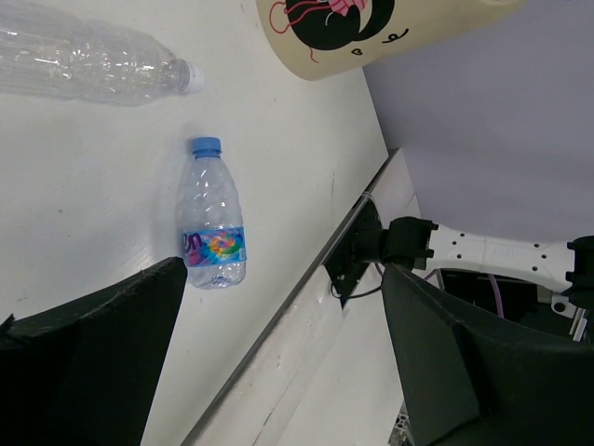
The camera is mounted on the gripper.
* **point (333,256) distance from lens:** 62.8 cm
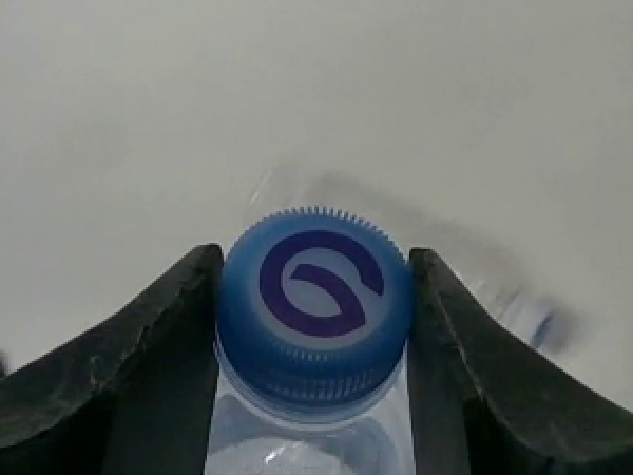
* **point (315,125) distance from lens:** 61.2 cm
